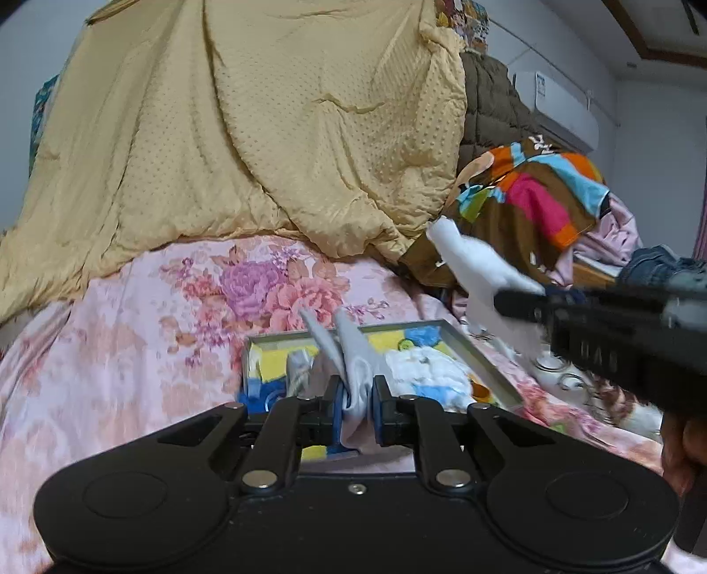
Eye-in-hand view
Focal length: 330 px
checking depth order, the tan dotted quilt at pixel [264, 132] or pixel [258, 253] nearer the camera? pixel [258, 253]
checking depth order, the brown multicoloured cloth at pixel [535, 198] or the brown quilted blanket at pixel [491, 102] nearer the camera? brown multicoloured cloth
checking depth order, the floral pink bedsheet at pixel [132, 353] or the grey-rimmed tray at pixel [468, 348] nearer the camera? floral pink bedsheet
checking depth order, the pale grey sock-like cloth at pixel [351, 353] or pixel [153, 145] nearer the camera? pale grey sock-like cloth at pixel [351, 353]
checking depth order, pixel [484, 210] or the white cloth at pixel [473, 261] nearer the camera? white cloth at pixel [473, 261]
